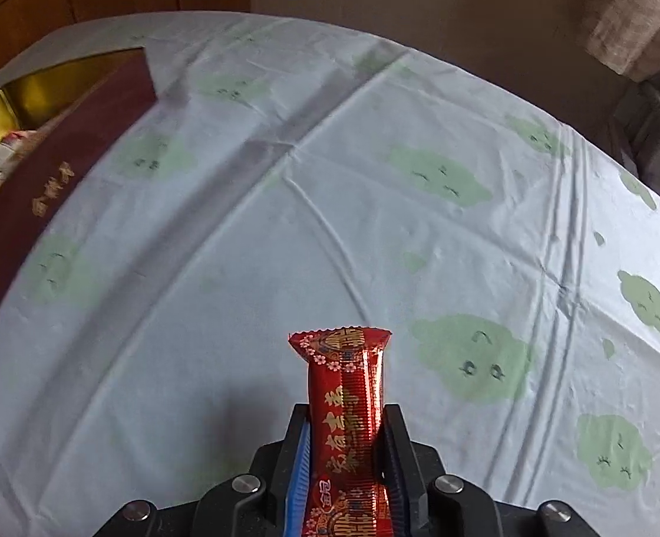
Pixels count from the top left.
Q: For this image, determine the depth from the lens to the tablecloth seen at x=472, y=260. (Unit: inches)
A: 7.4
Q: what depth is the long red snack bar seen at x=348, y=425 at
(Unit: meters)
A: 0.104
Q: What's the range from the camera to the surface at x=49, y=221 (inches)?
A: 7.4
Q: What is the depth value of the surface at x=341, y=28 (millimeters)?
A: 358
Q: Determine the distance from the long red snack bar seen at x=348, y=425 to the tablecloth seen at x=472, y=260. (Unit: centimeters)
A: 12.4
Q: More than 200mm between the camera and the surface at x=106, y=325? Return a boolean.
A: false
